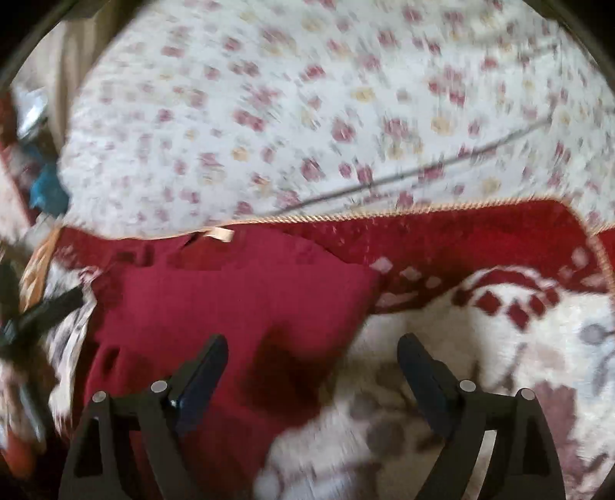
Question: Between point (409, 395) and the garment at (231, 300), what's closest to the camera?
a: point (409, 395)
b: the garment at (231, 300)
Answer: a: point (409, 395)

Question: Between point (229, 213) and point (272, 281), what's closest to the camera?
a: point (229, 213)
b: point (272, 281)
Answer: b: point (272, 281)

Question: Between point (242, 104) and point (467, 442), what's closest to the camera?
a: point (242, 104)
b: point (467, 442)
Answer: b: point (467, 442)

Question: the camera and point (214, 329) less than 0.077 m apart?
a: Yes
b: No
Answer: b: No

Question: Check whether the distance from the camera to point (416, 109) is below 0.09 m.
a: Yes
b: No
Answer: b: No

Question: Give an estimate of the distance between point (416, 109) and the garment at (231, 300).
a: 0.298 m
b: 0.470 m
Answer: a: 0.298 m

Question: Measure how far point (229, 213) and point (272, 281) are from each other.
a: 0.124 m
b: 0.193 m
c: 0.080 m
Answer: b: 0.193 m

